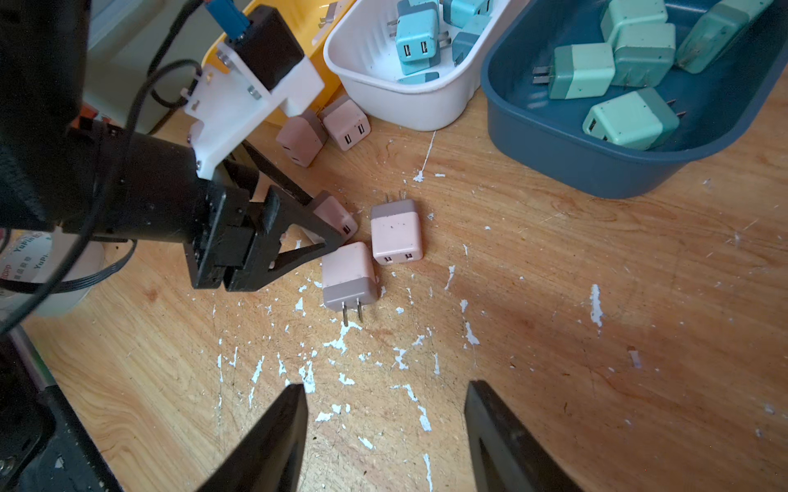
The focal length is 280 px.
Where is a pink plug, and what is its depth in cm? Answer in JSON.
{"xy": [302, 137], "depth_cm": 29.5}
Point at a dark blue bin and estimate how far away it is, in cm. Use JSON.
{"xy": [534, 128], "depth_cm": 19.9}
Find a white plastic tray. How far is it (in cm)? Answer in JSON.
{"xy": [359, 52], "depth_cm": 33.2}
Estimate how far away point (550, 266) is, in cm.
21.5
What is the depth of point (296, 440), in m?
0.084
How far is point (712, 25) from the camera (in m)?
0.216
